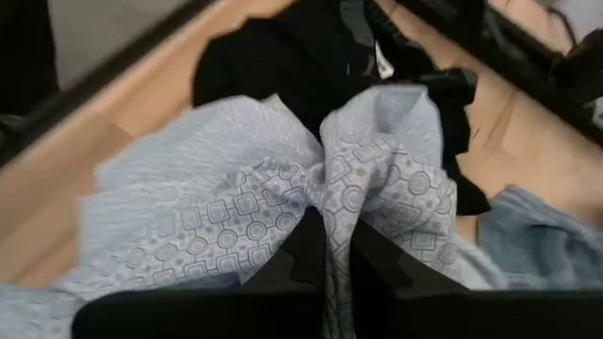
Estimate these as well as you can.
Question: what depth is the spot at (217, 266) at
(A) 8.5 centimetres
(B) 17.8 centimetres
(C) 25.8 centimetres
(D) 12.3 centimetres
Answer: D

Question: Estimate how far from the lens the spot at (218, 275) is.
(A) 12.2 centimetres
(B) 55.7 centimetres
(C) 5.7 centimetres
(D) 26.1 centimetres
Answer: A

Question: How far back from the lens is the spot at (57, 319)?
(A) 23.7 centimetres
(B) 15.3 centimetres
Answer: B

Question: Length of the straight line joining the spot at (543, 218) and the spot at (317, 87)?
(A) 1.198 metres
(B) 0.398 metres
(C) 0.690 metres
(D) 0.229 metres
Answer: D

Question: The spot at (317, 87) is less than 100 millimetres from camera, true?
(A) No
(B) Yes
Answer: A

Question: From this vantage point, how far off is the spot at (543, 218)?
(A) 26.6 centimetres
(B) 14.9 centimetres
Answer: A

